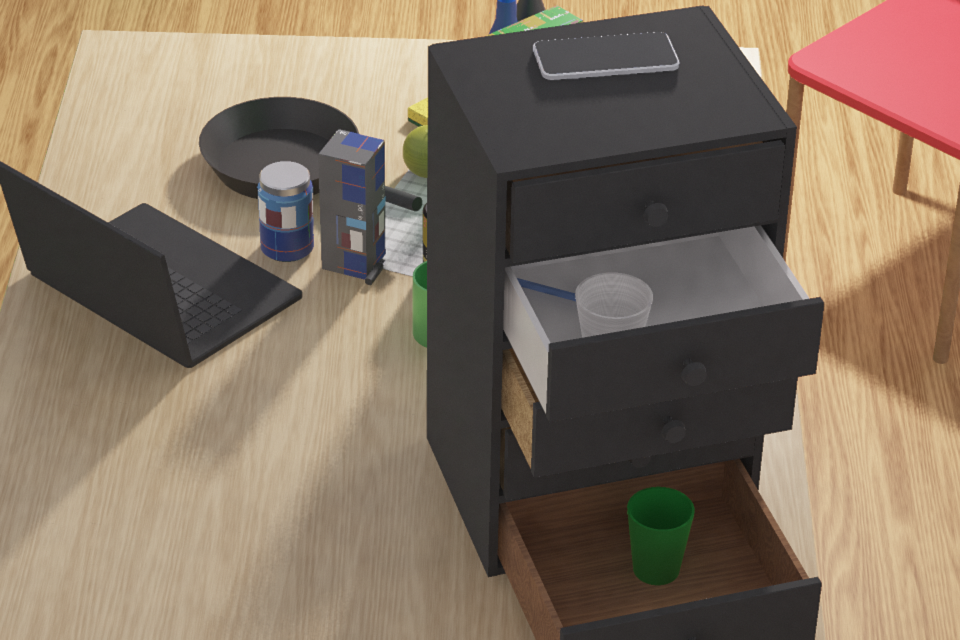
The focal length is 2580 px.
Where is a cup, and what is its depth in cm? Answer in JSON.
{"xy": [612, 303], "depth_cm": 292.5}
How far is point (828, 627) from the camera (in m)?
4.101
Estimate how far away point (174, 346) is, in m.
3.451
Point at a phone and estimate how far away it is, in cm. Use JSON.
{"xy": [605, 56], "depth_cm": 297.3}
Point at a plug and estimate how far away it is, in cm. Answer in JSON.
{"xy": [375, 272], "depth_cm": 362.9}
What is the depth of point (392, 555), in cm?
317.8
